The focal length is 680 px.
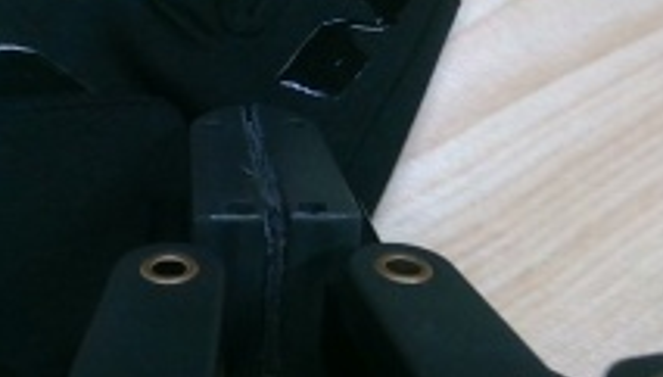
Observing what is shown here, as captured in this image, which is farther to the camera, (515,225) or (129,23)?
(515,225)

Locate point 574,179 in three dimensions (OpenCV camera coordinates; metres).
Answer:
(0.043, -0.002, 0.133)

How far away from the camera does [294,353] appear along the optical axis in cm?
8.7

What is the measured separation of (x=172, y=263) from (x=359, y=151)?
0.054m

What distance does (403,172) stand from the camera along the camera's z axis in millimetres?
127

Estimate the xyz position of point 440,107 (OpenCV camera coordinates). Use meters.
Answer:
(0.020, -0.015, 0.133)

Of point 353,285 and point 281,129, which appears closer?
point 353,285

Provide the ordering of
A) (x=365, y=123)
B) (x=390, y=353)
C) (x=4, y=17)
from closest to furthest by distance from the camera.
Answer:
(x=390, y=353) < (x=4, y=17) < (x=365, y=123)

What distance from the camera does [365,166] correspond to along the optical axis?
12.4 centimetres

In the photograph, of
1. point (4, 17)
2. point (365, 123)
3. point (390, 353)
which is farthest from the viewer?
point (365, 123)

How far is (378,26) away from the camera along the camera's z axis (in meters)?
0.126

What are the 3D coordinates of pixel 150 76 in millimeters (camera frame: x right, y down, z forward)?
(-29, -18, 105)

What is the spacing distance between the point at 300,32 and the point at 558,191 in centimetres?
5.5

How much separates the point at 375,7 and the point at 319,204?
55 mm

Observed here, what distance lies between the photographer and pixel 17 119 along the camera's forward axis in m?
0.095

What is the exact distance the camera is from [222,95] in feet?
0.354

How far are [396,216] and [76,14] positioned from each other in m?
0.065

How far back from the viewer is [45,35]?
3.94 inches

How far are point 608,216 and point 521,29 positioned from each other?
0.040 m

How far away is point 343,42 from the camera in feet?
0.407

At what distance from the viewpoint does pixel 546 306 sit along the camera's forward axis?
0.123 metres
